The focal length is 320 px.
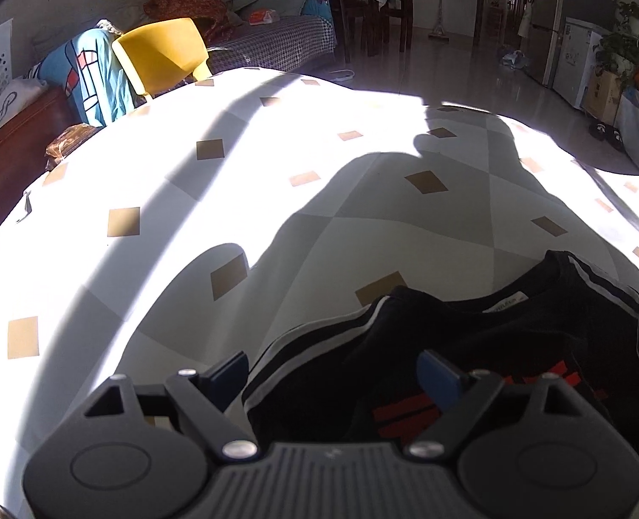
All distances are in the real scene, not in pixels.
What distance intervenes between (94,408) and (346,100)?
0.728 m

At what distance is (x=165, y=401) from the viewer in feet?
0.269

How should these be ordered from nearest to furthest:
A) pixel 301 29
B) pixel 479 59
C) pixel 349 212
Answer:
pixel 349 212 < pixel 301 29 < pixel 479 59

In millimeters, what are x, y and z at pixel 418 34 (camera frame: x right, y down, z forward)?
(1243, -2995, 3252)

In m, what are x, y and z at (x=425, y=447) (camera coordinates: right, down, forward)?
(0.023, 0.041, 0.057)

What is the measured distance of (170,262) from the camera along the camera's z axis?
1.114 ft

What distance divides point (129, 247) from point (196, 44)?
2.071ft

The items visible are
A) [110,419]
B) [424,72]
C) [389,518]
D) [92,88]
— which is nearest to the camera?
[389,518]

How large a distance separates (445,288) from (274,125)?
0.421m

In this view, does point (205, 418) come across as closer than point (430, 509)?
No

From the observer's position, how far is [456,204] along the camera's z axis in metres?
0.342

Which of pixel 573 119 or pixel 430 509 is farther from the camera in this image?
pixel 573 119

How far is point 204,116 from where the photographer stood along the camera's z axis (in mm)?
500

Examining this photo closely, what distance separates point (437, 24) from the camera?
3284 millimetres

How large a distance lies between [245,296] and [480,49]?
4269 millimetres

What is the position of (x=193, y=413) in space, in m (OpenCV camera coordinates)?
(-0.034, 0.040, 0.071)

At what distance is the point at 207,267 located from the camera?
341 mm

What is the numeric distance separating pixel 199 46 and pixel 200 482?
903 millimetres

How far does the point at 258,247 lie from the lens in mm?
338

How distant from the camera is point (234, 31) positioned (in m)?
0.924

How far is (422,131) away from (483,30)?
178.04 inches

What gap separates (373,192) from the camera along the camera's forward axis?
362 millimetres

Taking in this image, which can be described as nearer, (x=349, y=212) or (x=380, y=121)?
(x=349, y=212)
